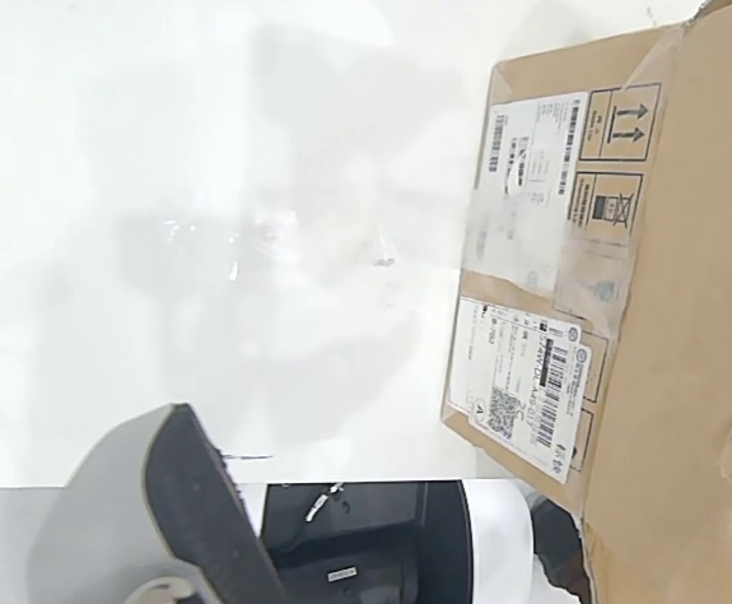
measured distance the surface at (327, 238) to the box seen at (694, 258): 8.5 inches
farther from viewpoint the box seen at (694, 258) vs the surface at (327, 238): The surface at (327, 238)
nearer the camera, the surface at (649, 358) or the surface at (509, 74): The surface at (649, 358)
